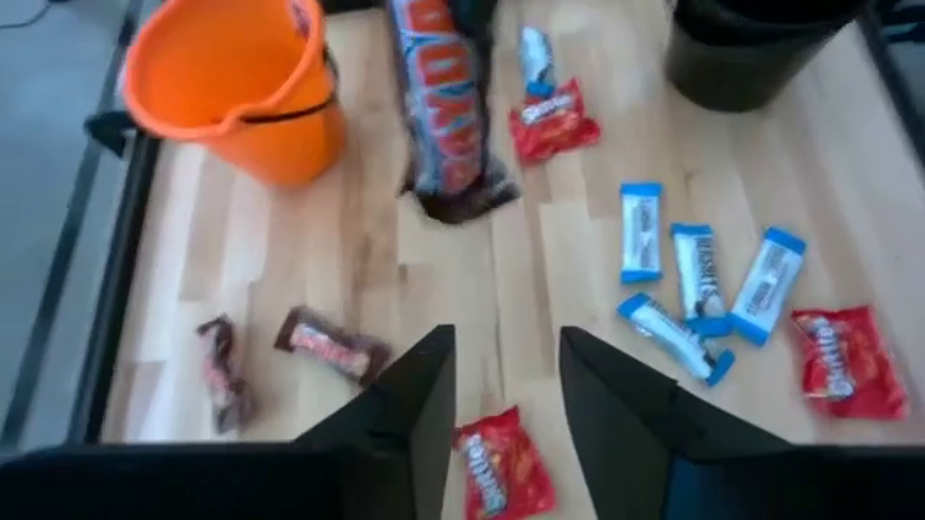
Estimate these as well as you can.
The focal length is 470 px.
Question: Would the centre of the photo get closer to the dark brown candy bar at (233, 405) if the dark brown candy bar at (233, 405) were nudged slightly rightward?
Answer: Yes.

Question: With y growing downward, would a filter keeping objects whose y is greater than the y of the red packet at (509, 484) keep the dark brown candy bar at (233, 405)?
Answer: No.

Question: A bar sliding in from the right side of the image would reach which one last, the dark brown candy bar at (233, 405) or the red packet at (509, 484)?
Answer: The dark brown candy bar.

